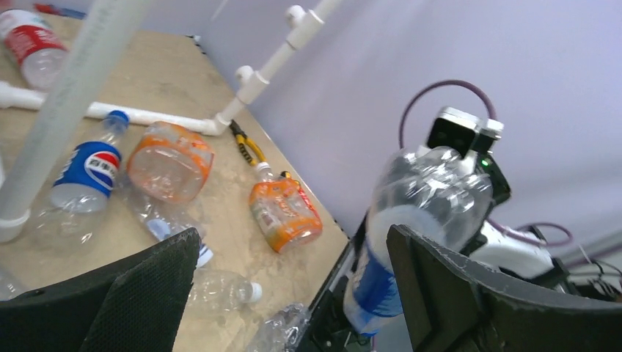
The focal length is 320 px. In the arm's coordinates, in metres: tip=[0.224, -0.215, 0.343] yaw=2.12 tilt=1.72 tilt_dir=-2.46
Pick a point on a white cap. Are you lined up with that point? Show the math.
White cap: pixel (257, 290)
Going straight down, the gripper lands: below the picture
Offset right in the picture ~ 0.156 m
Offset up in the picture ~ 0.184 m
Picture right, in the arm's axes = (cos(yaw), sin(yaw)) = (cos(2.12), sin(2.12)) = (-0.522, 0.853)
Picture up, in the arm's axes = (-sin(yaw), cos(yaw)) = (-0.853, -0.522)
Move = offset right * picture right + offset up * picture up = 0.156 * (-0.522, 0.853) + 0.184 * (-0.853, -0.522) = (-0.238, 0.037) m
New position = tip + move = (0.224, -0.215) + (-0.238, 0.037) = (-0.014, -0.178) m
Length of the move = sqrt((-0.238)**2 + 0.037**2) = 0.241 m
Lined up (within 0.02 m)? 0.241 >= 0.02, so no
